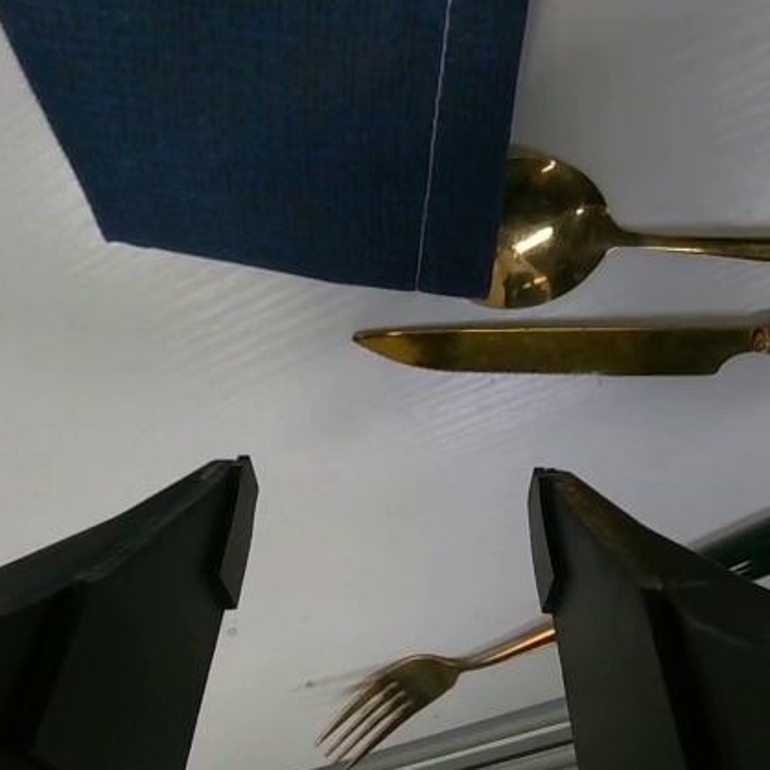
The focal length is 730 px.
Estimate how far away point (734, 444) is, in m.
0.219
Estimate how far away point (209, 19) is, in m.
0.158
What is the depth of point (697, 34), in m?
0.167
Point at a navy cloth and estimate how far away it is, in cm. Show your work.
Position in the image: (295, 113)
Opposite edges: (50, 124), (509, 124)
Size in pixels = 509 - 50 = 459 px
Actual size ~ 11.1 cm
Distance = focal length * actual size / size in pixels = 730 * 11.1 / 459 = 17.7 cm
